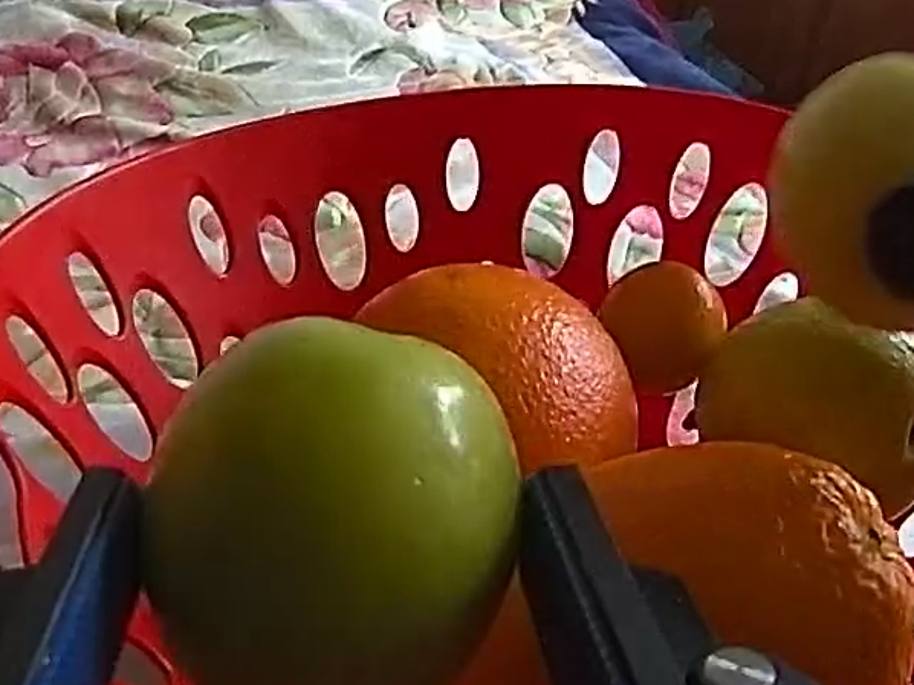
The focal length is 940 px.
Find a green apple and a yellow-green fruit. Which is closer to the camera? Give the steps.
Green apple: at (330, 486), depth ≈ 9.8 cm
Yellow-green fruit: at (815, 383), depth ≈ 17.6 cm
Depths: 9.8 < 17.6
Answer: green apple
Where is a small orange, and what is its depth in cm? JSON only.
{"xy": [560, 383], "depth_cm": 19.1}
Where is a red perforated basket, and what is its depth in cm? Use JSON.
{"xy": [68, 341], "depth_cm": 18.9}
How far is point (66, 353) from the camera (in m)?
0.19
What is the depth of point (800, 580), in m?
0.12
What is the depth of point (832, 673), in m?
0.11
